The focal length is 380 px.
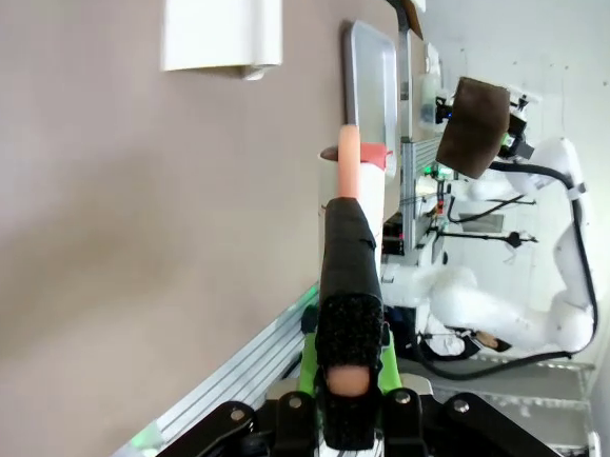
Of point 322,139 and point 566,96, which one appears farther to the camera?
point 566,96

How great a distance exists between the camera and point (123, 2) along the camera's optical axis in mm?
268

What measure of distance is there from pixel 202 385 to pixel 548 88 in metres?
3.589

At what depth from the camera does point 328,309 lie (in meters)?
0.108

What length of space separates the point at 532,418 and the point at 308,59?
375.6cm

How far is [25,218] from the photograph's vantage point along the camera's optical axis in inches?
8.93

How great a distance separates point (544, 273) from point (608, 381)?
4.344 ft

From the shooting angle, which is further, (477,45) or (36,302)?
(477,45)

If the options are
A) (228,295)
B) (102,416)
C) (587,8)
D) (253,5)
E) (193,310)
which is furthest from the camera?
(587,8)

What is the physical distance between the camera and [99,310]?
0.292 metres

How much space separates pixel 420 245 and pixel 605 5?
9.673 ft

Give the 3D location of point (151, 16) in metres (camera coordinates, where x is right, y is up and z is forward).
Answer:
(-0.144, 0.196, 0.298)

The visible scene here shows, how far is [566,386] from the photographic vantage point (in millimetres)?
3085

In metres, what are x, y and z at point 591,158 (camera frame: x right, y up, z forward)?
(2.594, 0.647, 2.752)

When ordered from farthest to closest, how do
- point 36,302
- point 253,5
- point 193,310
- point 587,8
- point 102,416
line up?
point 587,8 > point 193,310 > point 253,5 > point 102,416 > point 36,302

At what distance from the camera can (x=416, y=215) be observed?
2.060 m

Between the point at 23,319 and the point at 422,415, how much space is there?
0.276 m

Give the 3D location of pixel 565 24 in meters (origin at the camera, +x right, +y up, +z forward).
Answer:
(2.342, 1.868, 2.547)

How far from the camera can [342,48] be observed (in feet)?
2.197

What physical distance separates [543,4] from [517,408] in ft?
12.563

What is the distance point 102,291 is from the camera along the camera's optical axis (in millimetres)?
294

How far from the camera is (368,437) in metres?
0.109

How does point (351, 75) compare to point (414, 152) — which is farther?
point (414, 152)
